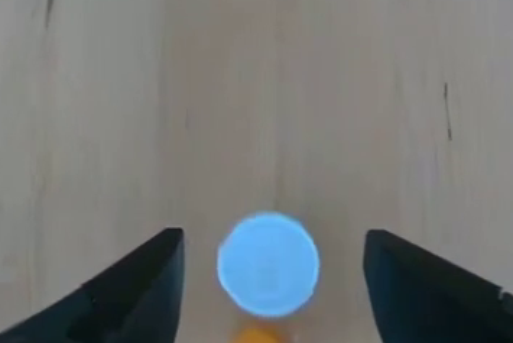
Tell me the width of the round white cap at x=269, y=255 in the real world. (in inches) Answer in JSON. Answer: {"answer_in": 1.0}
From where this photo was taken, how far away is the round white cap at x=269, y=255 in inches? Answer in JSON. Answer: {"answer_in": 4.6}
